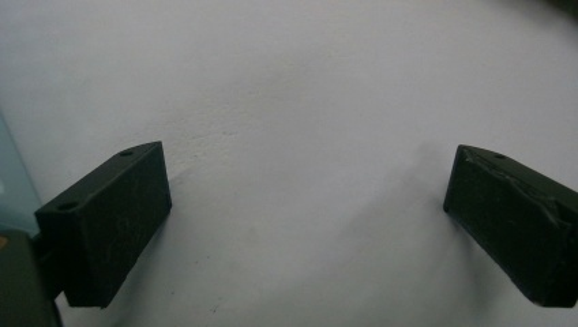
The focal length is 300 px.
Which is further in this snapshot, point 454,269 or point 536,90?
point 536,90

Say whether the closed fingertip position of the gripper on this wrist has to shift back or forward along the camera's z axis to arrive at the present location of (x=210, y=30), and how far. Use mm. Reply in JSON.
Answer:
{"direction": "forward", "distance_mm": 23}

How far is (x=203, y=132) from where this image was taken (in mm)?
111

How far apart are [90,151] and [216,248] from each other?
0.194 feet

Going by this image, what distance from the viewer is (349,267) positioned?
91mm

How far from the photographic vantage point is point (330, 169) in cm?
10.6

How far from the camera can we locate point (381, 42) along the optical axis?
136 mm

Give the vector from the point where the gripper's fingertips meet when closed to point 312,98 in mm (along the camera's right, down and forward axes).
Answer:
(0, -28, 8)

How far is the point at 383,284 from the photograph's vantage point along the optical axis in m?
0.089

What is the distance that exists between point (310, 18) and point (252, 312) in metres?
0.127

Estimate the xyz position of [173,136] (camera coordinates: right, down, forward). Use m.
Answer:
(-0.043, -0.010, 0.109)

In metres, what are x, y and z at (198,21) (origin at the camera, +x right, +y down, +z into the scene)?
(-0.042, -0.066, 0.137)

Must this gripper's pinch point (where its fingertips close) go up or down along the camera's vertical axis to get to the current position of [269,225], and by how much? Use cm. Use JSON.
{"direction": "down", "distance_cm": 1.8}

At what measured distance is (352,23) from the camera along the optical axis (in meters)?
0.140

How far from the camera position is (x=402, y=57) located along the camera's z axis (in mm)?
132

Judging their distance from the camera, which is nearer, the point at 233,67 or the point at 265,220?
the point at 265,220

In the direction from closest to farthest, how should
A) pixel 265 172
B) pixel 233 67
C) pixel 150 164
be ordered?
pixel 150 164 → pixel 265 172 → pixel 233 67

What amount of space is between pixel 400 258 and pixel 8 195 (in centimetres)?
12.8

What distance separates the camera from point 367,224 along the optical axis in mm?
97

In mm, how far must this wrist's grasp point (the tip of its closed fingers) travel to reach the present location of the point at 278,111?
27

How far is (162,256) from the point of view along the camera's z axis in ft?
0.298

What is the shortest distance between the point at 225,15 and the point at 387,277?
0.428 ft

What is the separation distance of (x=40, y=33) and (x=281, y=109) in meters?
0.114

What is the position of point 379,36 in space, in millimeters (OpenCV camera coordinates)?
(42, -60, 137)

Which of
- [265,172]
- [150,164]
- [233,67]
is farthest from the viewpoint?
[233,67]
